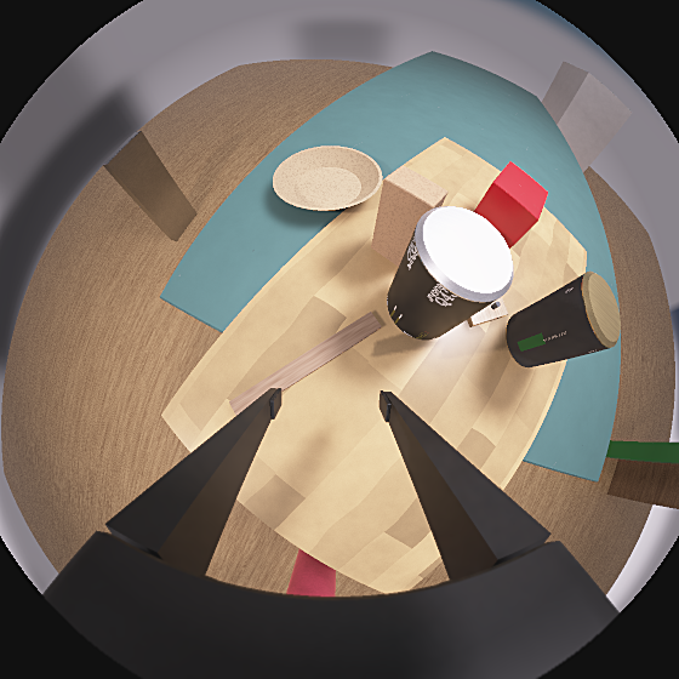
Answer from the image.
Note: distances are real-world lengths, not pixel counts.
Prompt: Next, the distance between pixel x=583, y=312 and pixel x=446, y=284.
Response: 12.3 centimeters

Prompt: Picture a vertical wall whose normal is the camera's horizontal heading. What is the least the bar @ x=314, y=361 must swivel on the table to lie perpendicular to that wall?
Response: 58°

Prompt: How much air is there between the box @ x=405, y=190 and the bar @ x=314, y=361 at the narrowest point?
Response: 6.2 centimeters

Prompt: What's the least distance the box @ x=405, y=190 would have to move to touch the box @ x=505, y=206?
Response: 8.9 centimeters

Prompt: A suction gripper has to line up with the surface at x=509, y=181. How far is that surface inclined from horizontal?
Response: 0°

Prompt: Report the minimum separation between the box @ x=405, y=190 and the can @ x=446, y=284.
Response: 0.5 centimeters

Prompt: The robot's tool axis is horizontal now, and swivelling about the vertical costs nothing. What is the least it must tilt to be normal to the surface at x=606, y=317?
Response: 90°

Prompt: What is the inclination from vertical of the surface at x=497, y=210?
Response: 0°

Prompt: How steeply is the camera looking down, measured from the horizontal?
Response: 77°

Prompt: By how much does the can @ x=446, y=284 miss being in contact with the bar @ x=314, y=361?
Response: 1.3 centimeters

